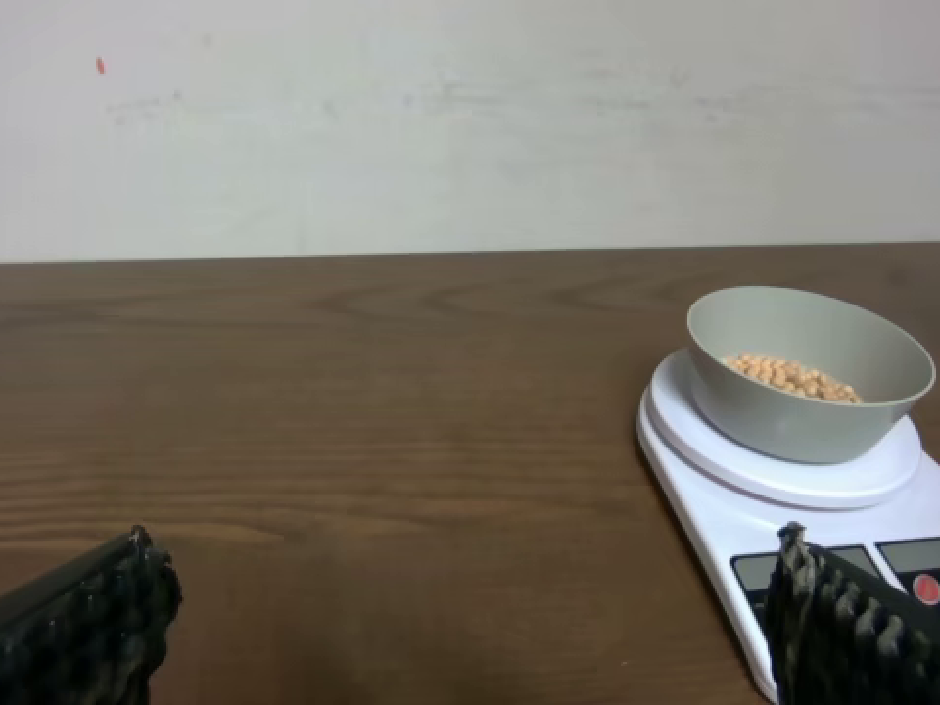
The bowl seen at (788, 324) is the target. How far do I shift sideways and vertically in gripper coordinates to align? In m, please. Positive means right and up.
+0.186, -0.078
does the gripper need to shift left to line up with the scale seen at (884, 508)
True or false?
False
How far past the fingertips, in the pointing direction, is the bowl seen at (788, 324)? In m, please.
0.275
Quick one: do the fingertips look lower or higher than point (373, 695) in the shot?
Higher
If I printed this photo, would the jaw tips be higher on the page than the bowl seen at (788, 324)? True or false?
False
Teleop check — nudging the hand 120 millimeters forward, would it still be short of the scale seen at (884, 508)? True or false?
True
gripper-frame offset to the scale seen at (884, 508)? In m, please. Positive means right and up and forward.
+0.201, -0.133, +0.174
